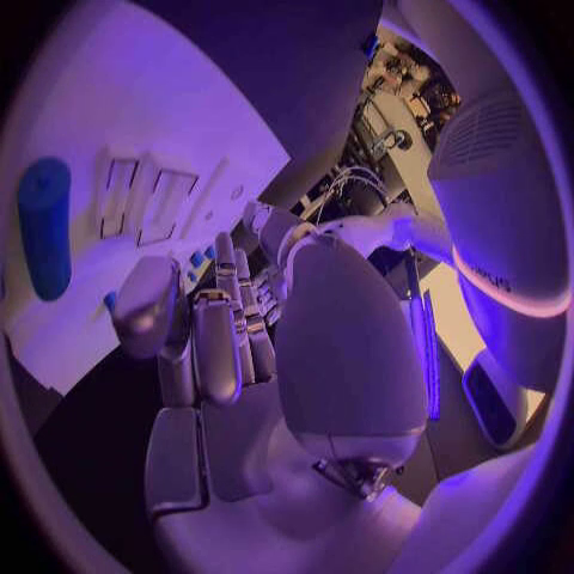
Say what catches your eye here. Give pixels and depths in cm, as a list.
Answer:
- task board [181,144]: 9.4 cm

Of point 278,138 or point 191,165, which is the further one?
point 278,138

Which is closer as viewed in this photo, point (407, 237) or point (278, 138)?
point (278, 138)

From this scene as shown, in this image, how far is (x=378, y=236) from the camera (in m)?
0.428

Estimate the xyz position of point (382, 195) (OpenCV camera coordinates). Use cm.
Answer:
(40.6, -29.9, 55.4)

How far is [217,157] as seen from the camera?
139 mm

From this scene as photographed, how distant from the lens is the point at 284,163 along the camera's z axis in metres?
0.276

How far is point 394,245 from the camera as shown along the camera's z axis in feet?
1.465

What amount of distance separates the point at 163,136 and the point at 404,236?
0.590 m

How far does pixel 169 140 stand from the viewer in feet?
0.271

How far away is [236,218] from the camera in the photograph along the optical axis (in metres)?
0.307

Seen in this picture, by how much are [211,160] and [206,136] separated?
2.9 centimetres

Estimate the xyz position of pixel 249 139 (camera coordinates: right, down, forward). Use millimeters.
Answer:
(-39, -134, 153)

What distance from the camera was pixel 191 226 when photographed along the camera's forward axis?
197mm

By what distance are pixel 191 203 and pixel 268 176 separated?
15.9 cm

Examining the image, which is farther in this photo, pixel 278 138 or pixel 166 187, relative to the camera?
pixel 278 138

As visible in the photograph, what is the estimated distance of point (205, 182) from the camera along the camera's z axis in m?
0.154

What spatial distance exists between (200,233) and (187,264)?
0.072 metres
